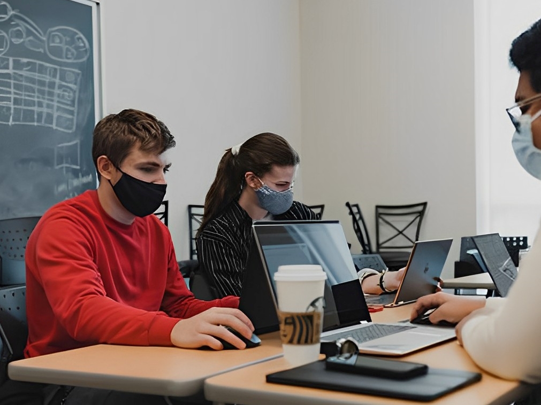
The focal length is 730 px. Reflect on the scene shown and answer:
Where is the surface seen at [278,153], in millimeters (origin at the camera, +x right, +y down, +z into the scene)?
(28, -168, 2469)

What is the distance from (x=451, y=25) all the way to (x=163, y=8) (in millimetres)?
2722

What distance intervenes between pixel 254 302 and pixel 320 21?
6.11 m

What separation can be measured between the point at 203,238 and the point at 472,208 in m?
4.66

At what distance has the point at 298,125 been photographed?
7.36 meters

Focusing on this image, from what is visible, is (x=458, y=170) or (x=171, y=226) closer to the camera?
(x=171, y=226)

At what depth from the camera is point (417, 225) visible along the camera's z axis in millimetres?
6723

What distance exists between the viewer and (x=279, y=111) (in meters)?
6.99

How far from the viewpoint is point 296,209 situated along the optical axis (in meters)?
2.68

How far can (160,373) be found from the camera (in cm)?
116

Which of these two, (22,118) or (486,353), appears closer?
(486,353)

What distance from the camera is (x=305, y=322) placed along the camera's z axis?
117cm

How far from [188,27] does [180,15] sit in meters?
0.12

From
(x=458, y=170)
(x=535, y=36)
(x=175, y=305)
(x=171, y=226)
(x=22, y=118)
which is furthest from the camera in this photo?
(x=458, y=170)

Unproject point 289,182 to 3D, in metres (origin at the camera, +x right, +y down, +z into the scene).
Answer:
(0.06, -0.07, 2.48)

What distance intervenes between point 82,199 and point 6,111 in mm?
2506

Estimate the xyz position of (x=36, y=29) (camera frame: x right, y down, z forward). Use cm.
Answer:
(-138, -102, 433)

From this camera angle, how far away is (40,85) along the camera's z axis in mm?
4317

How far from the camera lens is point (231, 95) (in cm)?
621

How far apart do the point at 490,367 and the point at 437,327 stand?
0.49 metres

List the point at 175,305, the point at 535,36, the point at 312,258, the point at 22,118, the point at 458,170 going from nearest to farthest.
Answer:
the point at 535,36
the point at 312,258
the point at 175,305
the point at 22,118
the point at 458,170

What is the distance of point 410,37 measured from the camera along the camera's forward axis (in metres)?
6.84

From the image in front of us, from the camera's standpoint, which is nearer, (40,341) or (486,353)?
(486,353)
